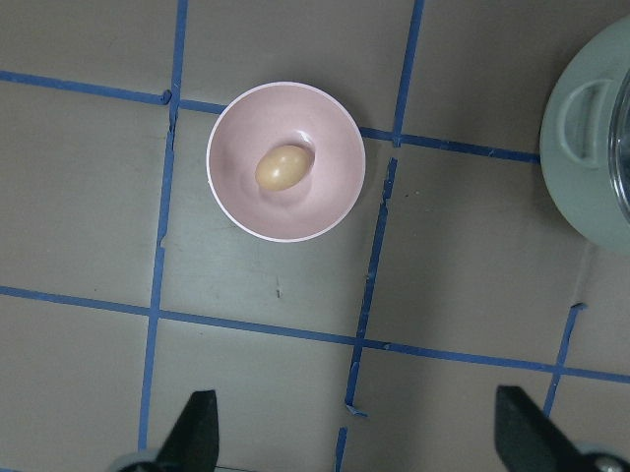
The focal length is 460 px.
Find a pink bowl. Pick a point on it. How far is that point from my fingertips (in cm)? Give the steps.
Where the fingertips would meet: pixel (353, 400), depth ≈ 16.0 cm
Pink bowl: pixel (277, 113), depth ≈ 46.5 cm
Forward = object depth - fingertip depth = 46.5 - 16.0 = 30.5 cm
Right of the fingertips ≈ -5.5 cm
Down from the fingertips ≈ -18.3 cm
Distance = √(forward² + right² + down²) = √(30.5² + (-5.5)² + (-18.3)²) = 36.0 cm
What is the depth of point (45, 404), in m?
0.551
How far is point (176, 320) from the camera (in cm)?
53.1
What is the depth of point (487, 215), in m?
0.507
